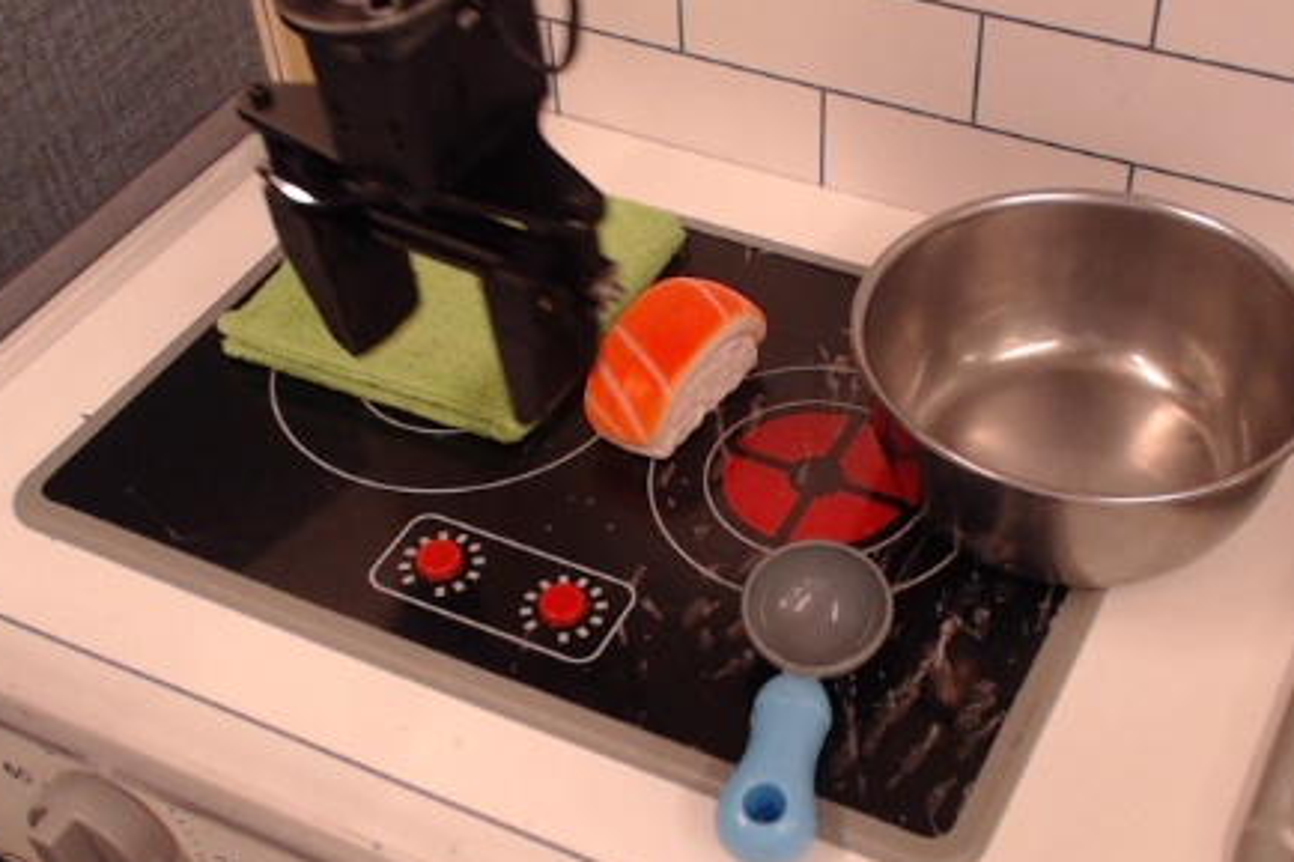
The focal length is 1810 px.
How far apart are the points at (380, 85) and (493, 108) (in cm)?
3.0
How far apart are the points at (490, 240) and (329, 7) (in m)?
0.066
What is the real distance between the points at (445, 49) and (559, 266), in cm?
5.1
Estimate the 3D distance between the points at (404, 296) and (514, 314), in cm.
7.3
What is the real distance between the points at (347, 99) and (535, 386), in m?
0.075
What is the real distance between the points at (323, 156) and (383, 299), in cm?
5.4
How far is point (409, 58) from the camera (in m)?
0.368
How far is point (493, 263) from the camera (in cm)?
40.6
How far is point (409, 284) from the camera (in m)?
0.459
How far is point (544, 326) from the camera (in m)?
0.396
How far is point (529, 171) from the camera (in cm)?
39.2
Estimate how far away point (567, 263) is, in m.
0.395
